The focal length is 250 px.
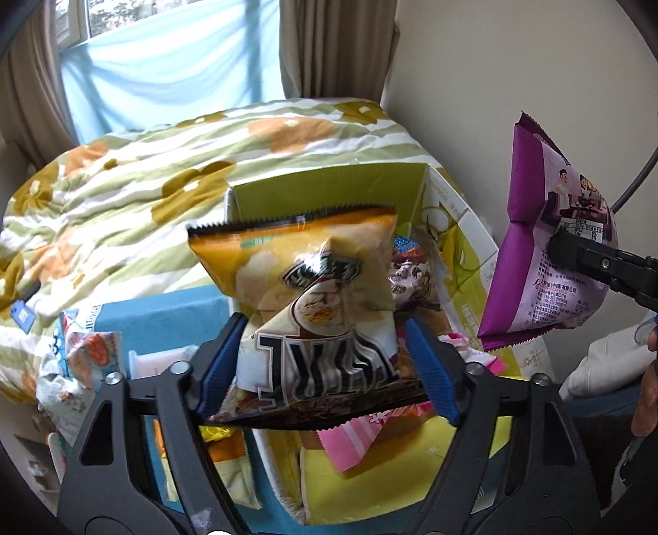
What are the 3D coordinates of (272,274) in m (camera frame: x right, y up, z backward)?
(-0.020, -0.008, -0.091)

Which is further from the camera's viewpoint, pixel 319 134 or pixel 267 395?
pixel 319 134

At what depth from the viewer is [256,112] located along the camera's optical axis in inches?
35.70

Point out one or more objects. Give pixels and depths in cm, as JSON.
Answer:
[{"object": "pink packet", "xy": [350, 436], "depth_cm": 16.9}, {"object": "wall", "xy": [494, 82], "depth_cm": 51.0}, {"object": "open green-and-white cardboard box", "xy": [465, 247], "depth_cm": 26.2}, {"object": "flowered quilt", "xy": [165, 173], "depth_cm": 68.2}, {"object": "yellow chip bag", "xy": [313, 280], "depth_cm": 8.7}]

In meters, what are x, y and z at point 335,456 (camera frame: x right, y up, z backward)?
(0.007, -0.171, -0.160)

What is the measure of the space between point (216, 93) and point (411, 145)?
3.238 ft

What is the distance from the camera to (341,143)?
0.819 meters

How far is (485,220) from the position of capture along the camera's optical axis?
2.380 ft

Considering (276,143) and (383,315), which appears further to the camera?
(276,143)

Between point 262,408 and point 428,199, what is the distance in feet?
1.004

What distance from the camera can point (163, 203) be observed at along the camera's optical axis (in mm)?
627

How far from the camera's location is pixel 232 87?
1.026 m

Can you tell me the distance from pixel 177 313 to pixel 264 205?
19.0cm

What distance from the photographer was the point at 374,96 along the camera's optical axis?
1130 mm

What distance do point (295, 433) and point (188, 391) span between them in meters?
0.211

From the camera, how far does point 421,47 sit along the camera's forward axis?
2.403 feet

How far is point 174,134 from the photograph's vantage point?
0.796 m
